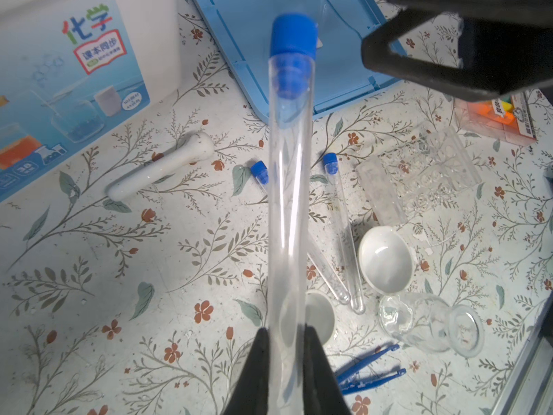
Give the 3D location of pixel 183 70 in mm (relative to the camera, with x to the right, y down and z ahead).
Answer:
(-100, -138, 256)

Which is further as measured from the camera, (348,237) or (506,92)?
(348,237)

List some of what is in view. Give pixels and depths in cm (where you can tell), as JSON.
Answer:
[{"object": "bin", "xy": [340, 69]}, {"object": "rod", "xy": [161, 165], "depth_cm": 21.2}]

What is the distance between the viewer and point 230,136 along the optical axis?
0.822ft

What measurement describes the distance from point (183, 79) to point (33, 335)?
0.795 ft

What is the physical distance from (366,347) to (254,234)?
0.154m

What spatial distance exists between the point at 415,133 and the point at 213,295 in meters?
0.320

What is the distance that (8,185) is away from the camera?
0.174m

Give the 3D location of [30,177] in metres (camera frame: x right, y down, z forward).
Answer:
(-0.186, -0.021, 0.184)

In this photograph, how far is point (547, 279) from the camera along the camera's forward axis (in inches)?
12.08

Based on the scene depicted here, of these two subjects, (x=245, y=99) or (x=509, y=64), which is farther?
(x=245, y=99)

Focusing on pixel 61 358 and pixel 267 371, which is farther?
pixel 61 358

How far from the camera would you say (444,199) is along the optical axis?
29.8 centimetres

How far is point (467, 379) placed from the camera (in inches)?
9.69

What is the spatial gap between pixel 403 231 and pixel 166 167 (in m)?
0.264

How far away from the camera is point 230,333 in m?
0.206

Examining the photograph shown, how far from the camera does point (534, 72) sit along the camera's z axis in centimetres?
10.5

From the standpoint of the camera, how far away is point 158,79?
0.210 meters
